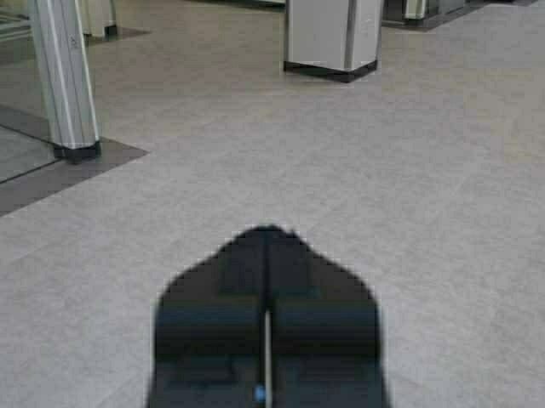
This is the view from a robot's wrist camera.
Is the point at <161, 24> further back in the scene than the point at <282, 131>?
yep
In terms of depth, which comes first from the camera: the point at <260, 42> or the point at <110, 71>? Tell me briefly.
The point at <110, 71>, it seems.
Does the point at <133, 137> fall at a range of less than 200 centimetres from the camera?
nope
